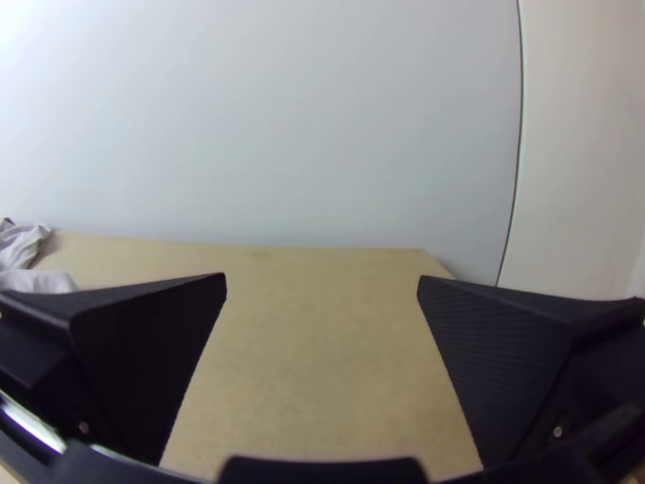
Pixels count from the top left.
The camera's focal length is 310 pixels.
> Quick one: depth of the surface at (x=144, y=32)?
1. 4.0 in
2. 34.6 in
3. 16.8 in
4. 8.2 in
3
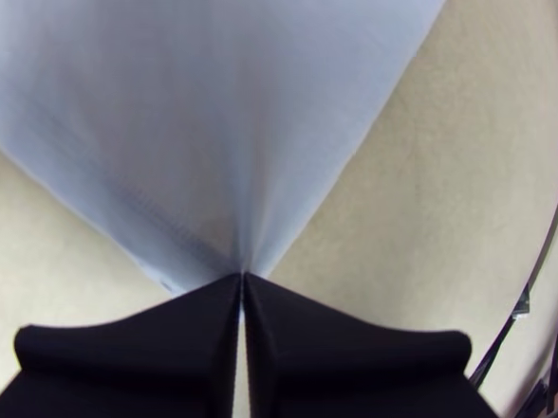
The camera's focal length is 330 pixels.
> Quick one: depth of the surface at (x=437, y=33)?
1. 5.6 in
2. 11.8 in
1
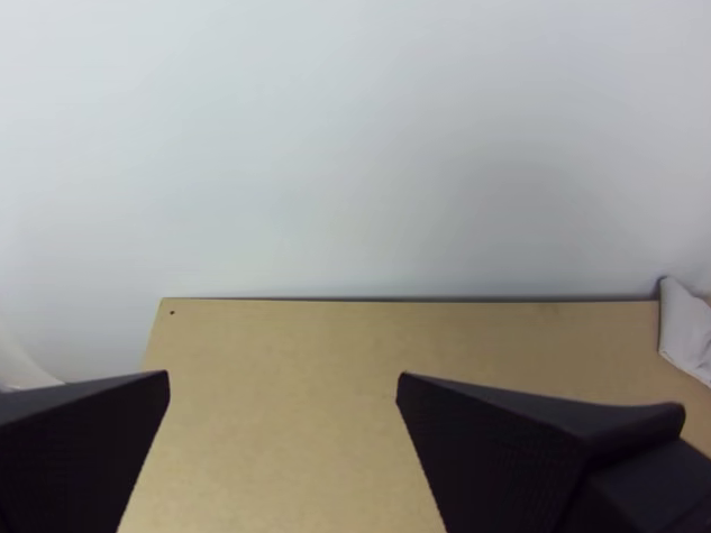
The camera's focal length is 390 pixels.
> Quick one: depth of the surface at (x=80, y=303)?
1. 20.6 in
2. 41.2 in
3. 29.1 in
1
